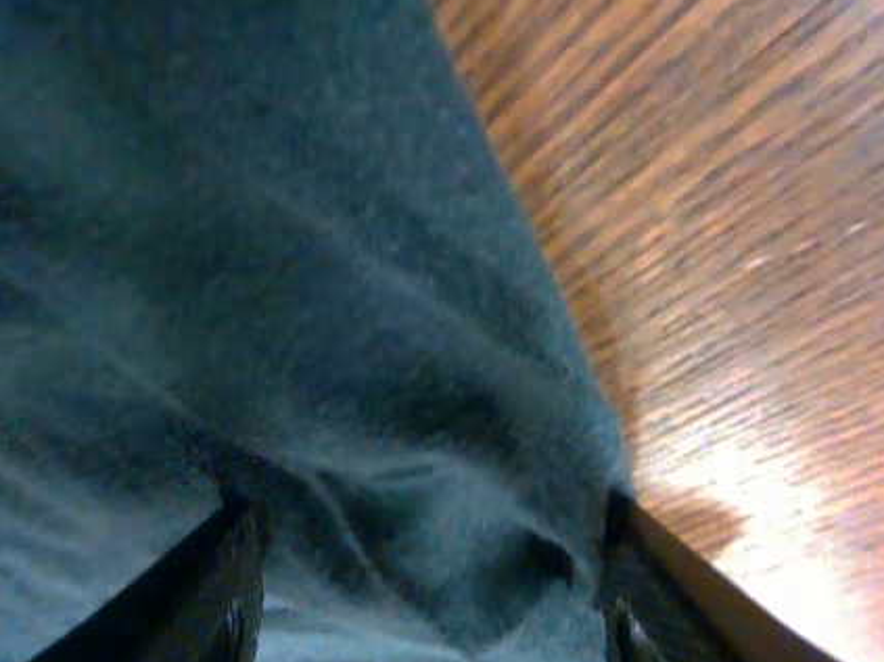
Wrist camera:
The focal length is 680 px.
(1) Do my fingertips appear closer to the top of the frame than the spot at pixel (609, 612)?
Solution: yes
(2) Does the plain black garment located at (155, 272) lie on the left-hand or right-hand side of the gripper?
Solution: left
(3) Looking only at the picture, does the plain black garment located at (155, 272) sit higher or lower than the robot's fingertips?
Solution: higher
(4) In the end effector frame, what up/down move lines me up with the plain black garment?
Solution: 0.044 m up
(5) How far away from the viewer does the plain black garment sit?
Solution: 0.069 m
